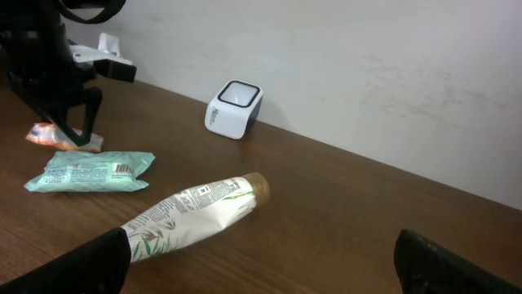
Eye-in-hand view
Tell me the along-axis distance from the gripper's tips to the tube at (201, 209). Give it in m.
0.173 meters
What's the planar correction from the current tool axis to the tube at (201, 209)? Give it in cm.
Left: 6.6 centimeters and down: 12.0 centimeters
